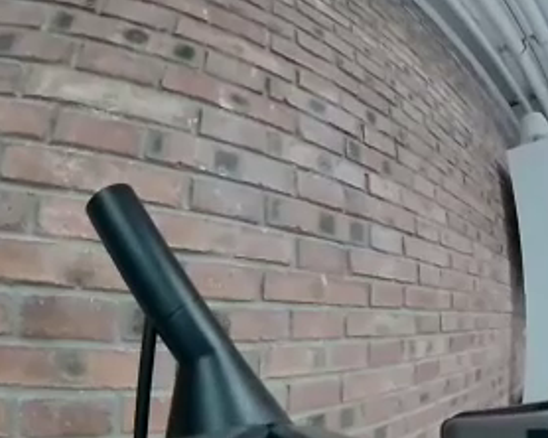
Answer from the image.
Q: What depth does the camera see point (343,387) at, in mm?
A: 467 millimeters
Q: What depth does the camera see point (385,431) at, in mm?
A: 501 millimeters
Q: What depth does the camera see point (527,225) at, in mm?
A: 1087 millimeters
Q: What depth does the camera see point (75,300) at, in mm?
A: 290 millimeters
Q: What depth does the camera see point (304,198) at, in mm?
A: 517 millimeters
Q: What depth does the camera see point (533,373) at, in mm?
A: 890 millimeters
